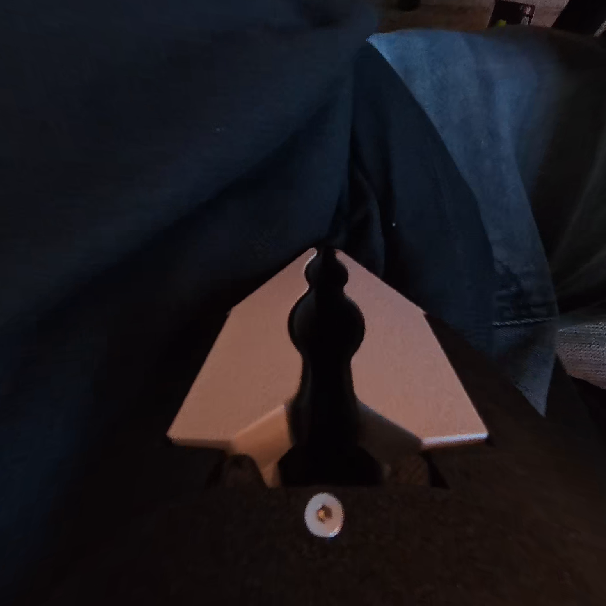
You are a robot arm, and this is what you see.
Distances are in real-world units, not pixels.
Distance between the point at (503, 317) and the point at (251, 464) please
Estimated: 16.7 centimeters.
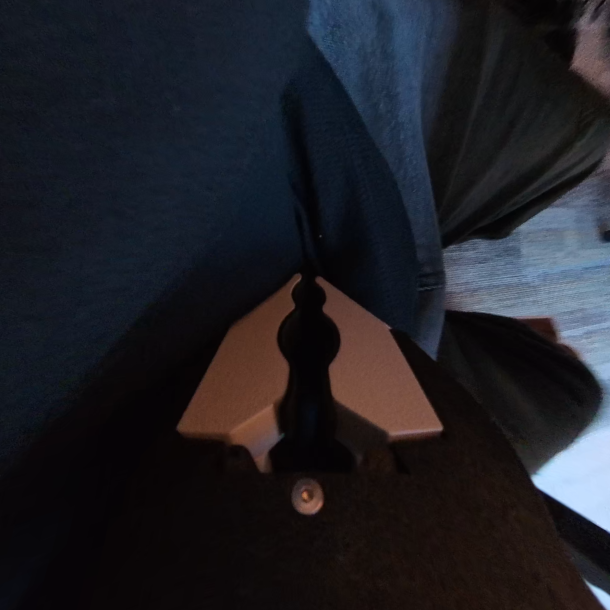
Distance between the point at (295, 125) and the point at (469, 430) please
Estimated: 10.8 centimeters.
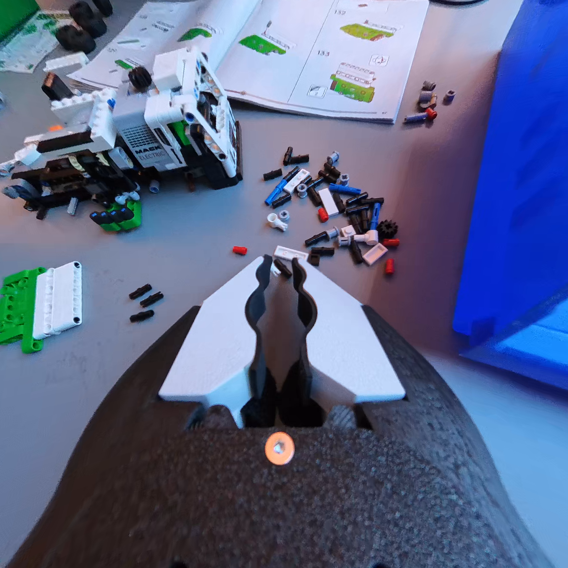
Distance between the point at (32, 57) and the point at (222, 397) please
Estimated: 56.1 centimeters.
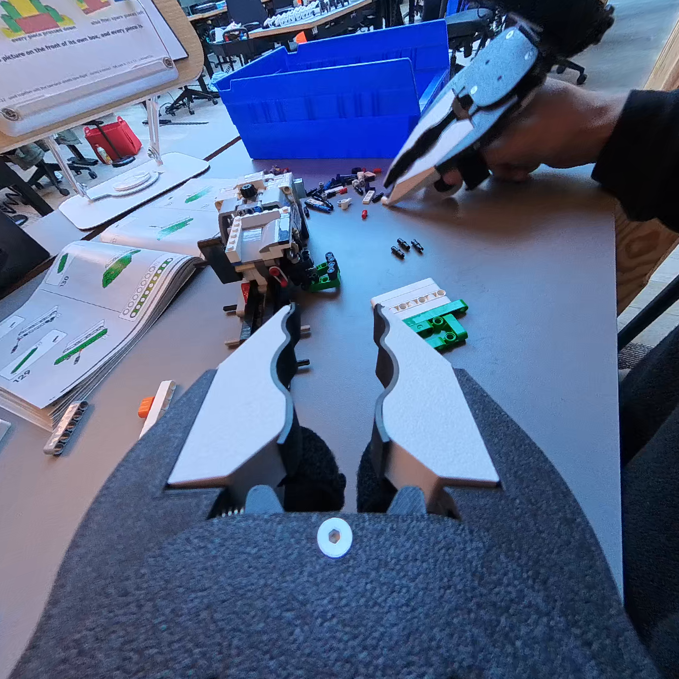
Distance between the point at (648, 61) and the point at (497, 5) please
Estimated: 395.2 centimeters.
